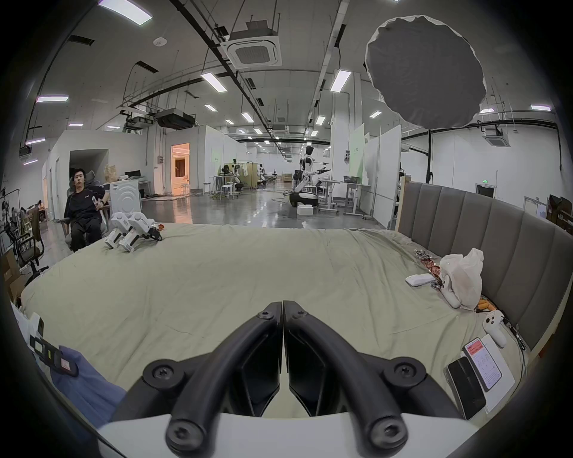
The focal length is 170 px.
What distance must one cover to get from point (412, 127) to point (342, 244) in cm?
870.2

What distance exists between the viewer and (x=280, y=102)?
20.064 ft

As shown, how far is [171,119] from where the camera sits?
456.0 centimetres

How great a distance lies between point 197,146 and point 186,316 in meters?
7.347

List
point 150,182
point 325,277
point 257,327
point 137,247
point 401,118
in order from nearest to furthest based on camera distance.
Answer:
point 257,327, point 325,277, point 137,247, point 401,118, point 150,182

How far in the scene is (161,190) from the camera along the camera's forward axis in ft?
19.226

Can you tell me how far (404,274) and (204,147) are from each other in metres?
7.311

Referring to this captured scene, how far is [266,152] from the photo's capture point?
678.3cm

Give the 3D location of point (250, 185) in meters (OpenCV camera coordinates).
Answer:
(-1.519, -1.830, 6.822)

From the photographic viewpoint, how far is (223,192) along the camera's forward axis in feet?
18.896

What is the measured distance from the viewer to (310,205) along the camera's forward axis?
3.574 m

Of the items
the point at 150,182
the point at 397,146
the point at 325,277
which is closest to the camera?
the point at 325,277

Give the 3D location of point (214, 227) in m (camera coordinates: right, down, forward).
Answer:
(-0.447, -0.015, 0.980)

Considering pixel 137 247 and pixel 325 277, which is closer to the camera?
pixel 325 277

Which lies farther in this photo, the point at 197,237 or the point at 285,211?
the point at 285,211

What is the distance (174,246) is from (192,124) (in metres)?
7.402

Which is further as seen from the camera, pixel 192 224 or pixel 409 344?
pixel 192 224

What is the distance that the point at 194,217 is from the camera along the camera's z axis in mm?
3278

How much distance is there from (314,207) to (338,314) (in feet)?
11.914

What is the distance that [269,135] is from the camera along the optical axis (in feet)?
22.138

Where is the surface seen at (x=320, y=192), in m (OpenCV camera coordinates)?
(0.983, -1.072, 4.774)

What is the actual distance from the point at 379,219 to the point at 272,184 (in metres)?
4.888

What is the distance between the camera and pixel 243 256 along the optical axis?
0.652 meters
